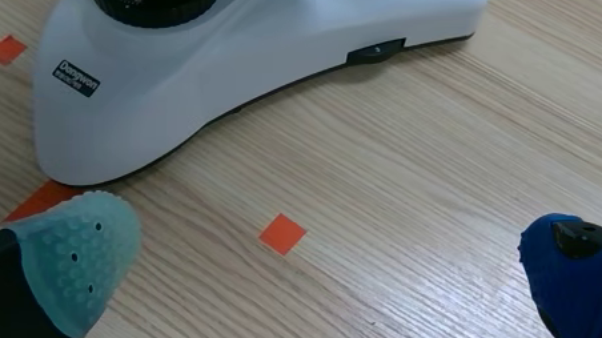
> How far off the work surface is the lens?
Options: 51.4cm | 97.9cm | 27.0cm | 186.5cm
27.0cm
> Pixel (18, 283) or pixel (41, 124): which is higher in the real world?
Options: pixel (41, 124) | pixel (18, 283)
pixel (18, 283)
